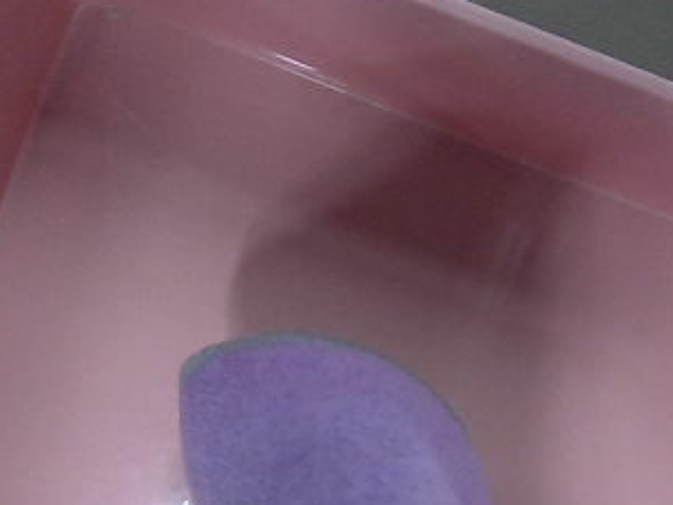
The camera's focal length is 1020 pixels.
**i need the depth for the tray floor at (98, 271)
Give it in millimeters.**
About 314 mm

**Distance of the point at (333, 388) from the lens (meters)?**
About 0.211 m

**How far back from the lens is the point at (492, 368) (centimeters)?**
About 32.1 cm

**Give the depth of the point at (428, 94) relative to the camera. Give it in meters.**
About 0.299 m

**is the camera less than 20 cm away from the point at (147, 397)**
No

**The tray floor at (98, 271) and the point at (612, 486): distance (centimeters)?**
About 17.4 cm

